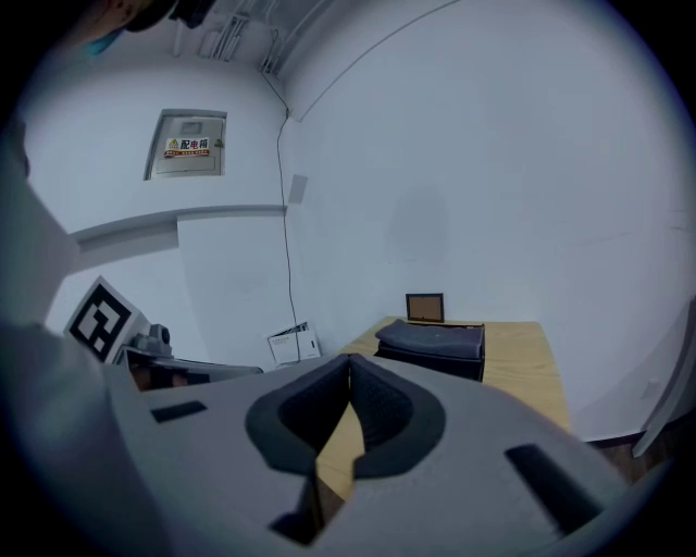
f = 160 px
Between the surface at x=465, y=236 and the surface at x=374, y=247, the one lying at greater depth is the surface at x=374, y=247.
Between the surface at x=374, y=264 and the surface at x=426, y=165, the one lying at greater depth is the surface at x=374, y=264.
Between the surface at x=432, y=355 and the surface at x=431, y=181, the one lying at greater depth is the surface at x=431, y=181.
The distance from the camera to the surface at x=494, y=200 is 15 inches.
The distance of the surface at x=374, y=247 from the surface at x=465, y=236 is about 15 inches.
